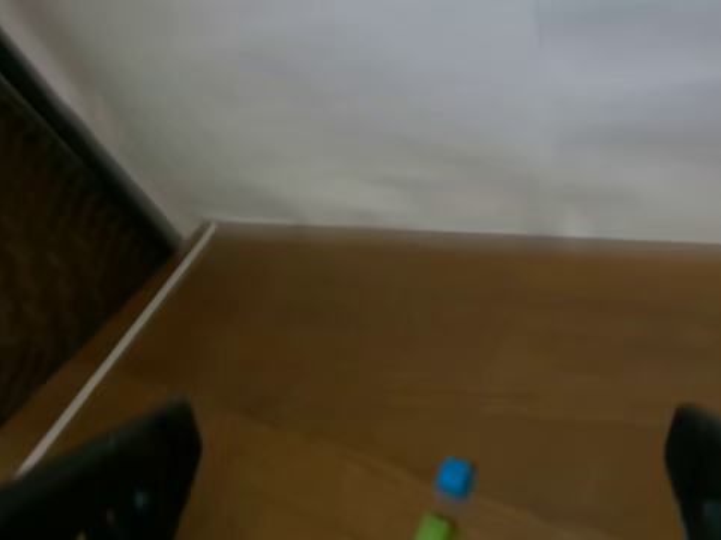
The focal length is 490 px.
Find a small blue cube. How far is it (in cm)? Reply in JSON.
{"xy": [455, 474], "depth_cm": 49.6}
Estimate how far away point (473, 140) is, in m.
0.617
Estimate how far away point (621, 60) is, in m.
0.484
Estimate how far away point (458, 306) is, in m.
0.649
